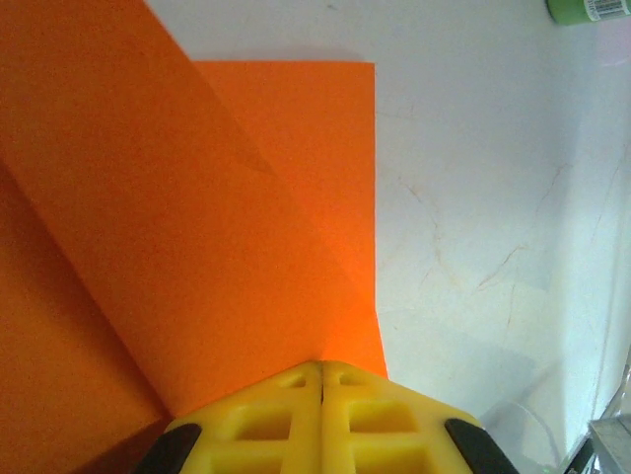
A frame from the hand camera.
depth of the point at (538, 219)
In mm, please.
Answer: about 179 millimeters
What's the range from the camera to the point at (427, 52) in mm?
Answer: about 99 millimeters
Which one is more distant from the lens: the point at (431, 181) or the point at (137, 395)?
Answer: the point at (431, 181)
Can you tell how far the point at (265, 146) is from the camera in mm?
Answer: about 71 millimeters
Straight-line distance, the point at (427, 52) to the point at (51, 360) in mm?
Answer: about 103 millimeters
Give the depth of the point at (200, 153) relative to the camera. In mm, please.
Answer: about 63 millimeters
